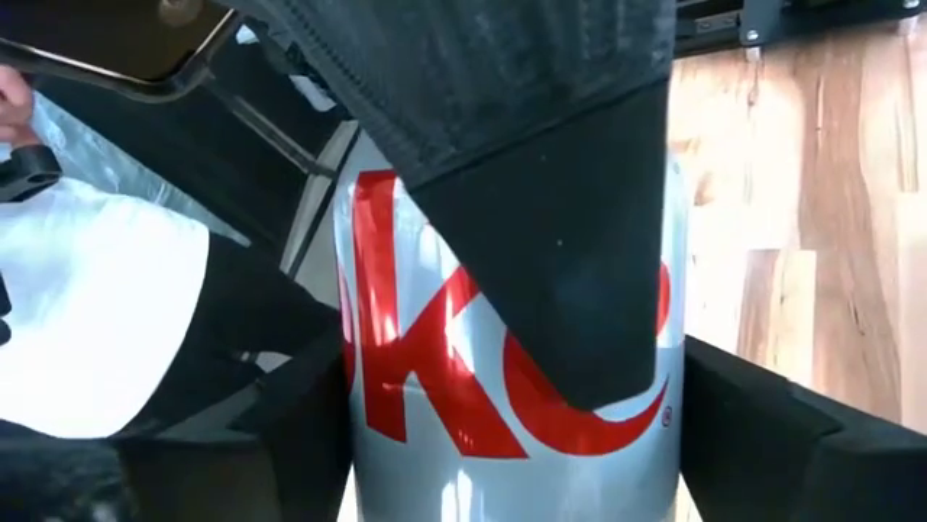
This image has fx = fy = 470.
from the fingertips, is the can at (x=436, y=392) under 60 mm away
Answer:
Yes
